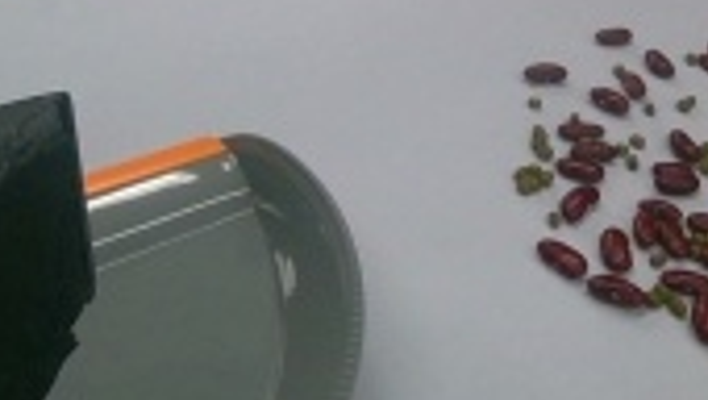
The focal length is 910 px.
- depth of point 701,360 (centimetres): 23.3
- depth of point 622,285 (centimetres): 24.7
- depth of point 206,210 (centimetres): 27.0
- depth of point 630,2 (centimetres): 38.1
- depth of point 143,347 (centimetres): 23.3
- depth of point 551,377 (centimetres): 22.9
